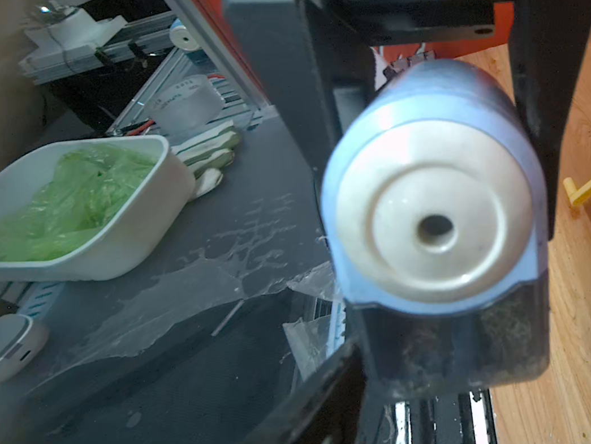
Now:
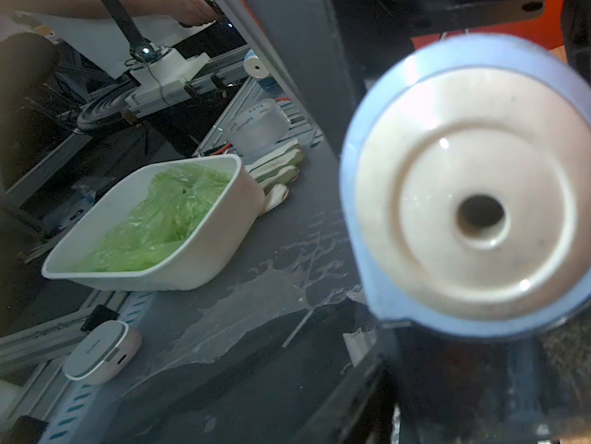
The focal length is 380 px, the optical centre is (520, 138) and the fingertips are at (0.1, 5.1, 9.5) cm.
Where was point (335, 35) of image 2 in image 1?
[314, 71]
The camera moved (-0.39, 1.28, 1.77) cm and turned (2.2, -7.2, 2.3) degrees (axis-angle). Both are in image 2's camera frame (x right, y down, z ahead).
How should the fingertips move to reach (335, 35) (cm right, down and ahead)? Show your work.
Match in image 1: (314, 71)
Lens distortion: small
Corrected for the turn = (314, 71) rotated by (-2.2, 7.2, -2.3) degrees = (371, 96)
Parallax in y = 96 - 35 = 61 px
Pixels from centre = 96 - 138 = -42 px
Depth = (focal length · move down - pixels from centre · move ahead) / parallax = (380 · 1.28 - (-42) · 1.77) / 61 = (486.4 - (-74.34)) / 61 = 560.74 / 61 = 9.2 cm
Right of the camera ≈ -4.5 cm
Down from the camera ≈ -2.3 cm
Offset = (right, down, depth) - fingertips = (-4.5, -2.3, 9.2) - (0.1, 5.1, 9.5) = (-4.6, -7.4, -0.3) cm
If I closed now, would that point be between the fingertips? no
